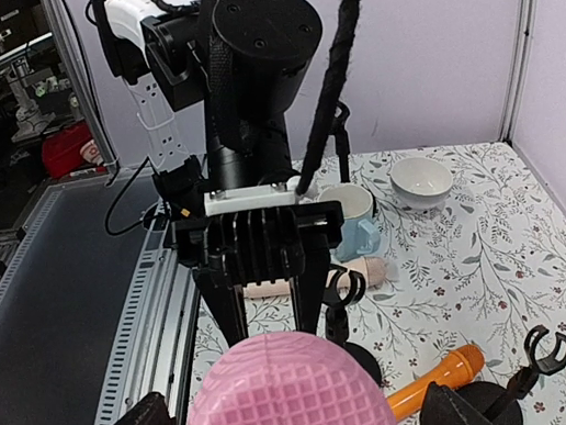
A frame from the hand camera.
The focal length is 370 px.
(1) Advising a photographer using on-camera flash on two matching objects: which risks being overexposed, the pink microphone at (286,411) or the orange microphone at (462,364)?
Solution: The pink microphone.
(2) To move the view from the pink microphone at (286,411) over to the orange microphone at (462,364), should the camera pan right or left?
Solution: Right.
(3) Looking at this photo, which side of the pink microphone at (286,411) holds the orange microphone at (462,364), right or left?
Solution: Right.
(4) If a background remover erased everything farther away than the nearer of the pink microphone at (286,411) and the orange microphone at (462,364), would the pink microphone at (286,411) survive?
Solution: Yes.
